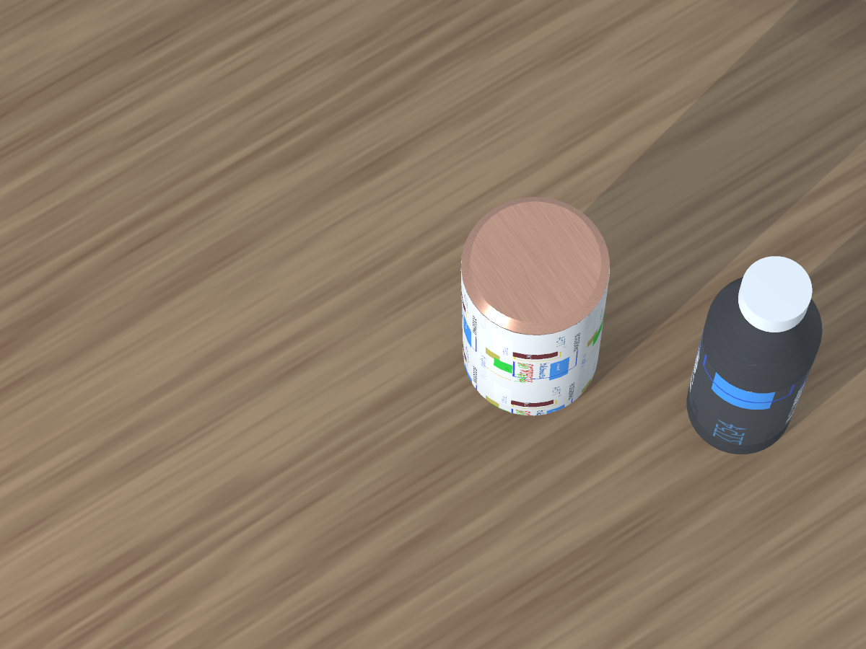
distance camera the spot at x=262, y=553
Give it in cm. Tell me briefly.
Maybe 111 cm.

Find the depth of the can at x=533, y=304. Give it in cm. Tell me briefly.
Approximately 102 cm.

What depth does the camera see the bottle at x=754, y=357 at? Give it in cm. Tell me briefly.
About 101 cm from the camera.

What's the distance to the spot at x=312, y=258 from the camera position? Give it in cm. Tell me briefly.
Depth: 116 cm.

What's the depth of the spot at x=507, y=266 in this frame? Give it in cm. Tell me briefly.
Depth: 102 cm.

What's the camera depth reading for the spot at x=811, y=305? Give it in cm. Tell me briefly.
About 102 cm from the camera.

